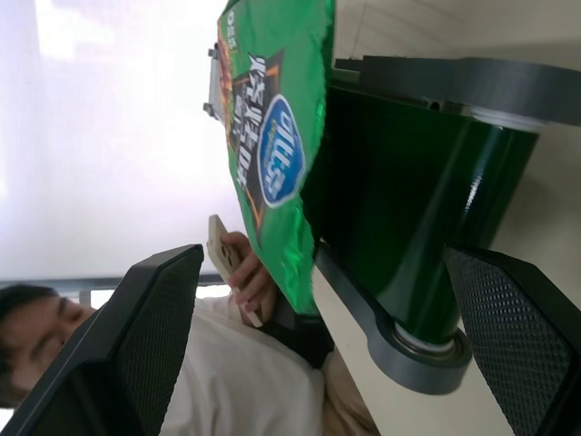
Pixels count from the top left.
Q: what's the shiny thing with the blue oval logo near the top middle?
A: a green snack packet
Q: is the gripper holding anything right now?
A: no, its fingers are open and don't seem to be holding anything.
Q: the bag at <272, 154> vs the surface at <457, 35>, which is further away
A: the surface at <457, 35>
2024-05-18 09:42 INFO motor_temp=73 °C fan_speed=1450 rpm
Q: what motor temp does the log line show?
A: the log shows a motor temp of 73 °C.
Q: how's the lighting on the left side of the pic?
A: very bright and washed out
